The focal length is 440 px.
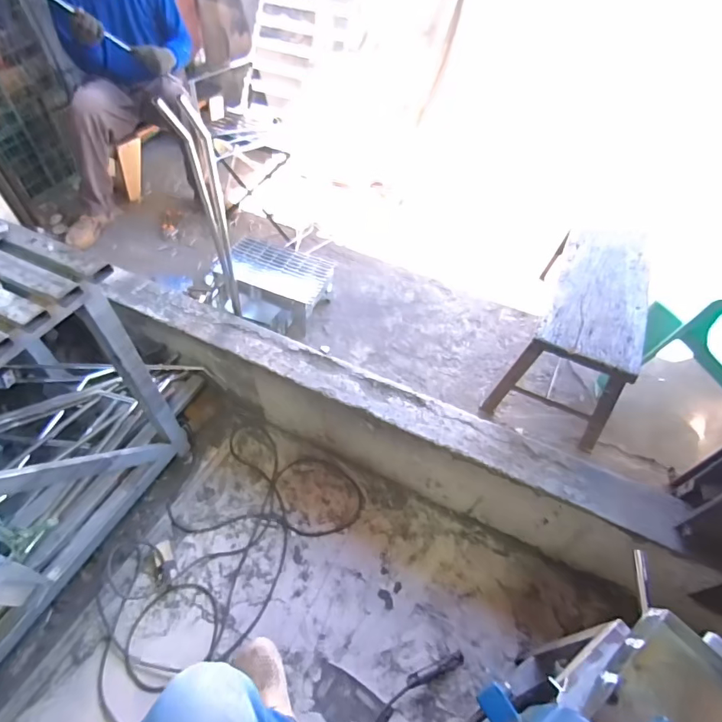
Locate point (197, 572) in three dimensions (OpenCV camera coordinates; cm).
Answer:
(-49.4, 64.1, 131.7)

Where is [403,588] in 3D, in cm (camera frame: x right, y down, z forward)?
(12.8, 68.3, 130.6)

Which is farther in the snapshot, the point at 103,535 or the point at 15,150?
the point at 15,150

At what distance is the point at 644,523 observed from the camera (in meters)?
1.095

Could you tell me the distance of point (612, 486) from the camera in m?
1.145

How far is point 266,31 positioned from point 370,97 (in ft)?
2.482

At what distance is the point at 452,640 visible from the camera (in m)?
1.232

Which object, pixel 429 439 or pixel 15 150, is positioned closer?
pixel 429 439

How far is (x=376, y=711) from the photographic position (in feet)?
3.672

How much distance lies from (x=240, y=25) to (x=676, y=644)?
2.856 meters

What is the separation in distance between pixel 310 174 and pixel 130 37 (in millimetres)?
841

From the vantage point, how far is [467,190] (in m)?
2.156

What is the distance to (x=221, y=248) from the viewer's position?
4.365 feet

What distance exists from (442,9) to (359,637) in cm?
219.9

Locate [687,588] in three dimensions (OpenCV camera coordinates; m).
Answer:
(0.818, 0.569, 1.091)

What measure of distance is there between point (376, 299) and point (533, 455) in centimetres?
81.6

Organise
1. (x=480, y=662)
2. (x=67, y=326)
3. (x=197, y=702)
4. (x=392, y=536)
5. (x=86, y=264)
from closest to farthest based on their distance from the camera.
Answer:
1. (x=197, y=702)
2. (x=86, y=264)
3. (x=480, y=662)
4. (x=392, y=536)
5. (x=67, y=326)

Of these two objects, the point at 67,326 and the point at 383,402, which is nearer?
the point at 383,402

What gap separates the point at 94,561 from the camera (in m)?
1.296

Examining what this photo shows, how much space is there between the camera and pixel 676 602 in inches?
44.15

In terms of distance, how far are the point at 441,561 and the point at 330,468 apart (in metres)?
0.466

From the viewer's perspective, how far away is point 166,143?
2.048m

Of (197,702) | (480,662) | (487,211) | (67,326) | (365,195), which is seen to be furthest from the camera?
(487,211)
